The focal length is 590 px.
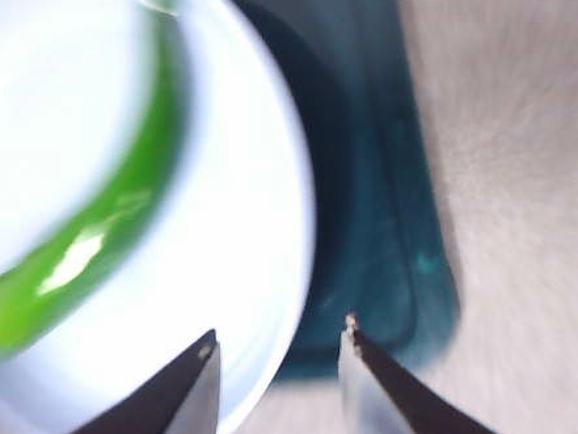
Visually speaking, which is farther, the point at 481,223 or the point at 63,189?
the point at 63,189

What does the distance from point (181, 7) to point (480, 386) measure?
165mm

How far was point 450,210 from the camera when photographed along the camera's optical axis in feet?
0.642

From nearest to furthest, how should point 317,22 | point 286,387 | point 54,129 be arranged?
1. point 317,22
2. point 286,387
3. point 54,129

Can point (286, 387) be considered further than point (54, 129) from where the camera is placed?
No

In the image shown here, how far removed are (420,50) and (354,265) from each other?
7.5 cm

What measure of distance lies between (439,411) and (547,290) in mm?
110

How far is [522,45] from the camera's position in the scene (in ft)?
0.598

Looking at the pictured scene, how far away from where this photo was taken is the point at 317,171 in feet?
0.689

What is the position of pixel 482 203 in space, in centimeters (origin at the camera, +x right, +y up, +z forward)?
(6.2, 0.4, 19.2)

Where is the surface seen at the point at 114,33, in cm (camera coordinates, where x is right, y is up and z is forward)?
(-6.8, 7.2, 23.3)

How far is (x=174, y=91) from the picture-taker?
21.1cm

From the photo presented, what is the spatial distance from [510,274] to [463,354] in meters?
0.032

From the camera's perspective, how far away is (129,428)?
3.39 inches

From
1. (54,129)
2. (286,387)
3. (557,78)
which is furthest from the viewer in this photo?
(54,129)

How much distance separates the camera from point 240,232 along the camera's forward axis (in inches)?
8.59

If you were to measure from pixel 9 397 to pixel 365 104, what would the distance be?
19.5 centimetres

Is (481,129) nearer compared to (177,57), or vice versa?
(481,129)

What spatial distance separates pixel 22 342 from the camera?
239mm

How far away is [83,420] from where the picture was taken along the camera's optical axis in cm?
24.7

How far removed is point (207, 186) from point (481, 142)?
9.8cm

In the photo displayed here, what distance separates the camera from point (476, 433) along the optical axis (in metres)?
0.087

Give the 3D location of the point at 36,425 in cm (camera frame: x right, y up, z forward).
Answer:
(-10.7, -8.8, 24.8)
